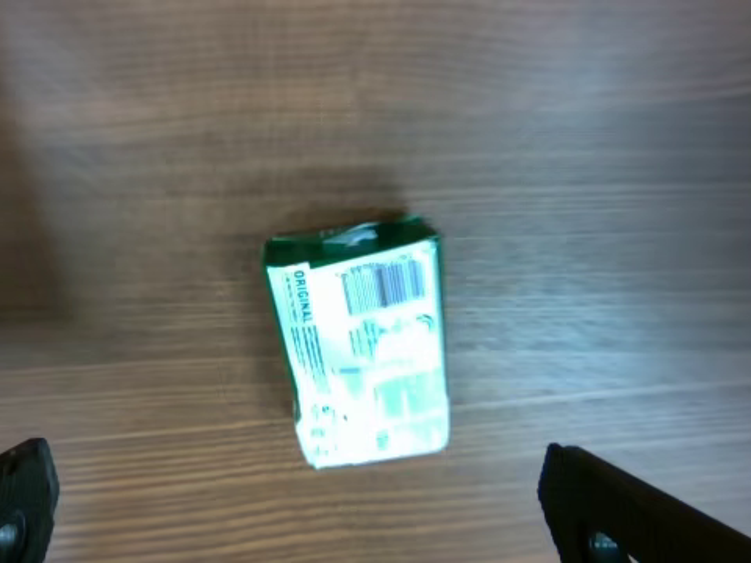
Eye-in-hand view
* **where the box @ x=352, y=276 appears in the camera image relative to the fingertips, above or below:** above
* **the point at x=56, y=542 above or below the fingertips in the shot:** below
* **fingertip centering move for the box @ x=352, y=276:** 1.2 cm right; 0.9 cm up
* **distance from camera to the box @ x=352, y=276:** 15.2 cm
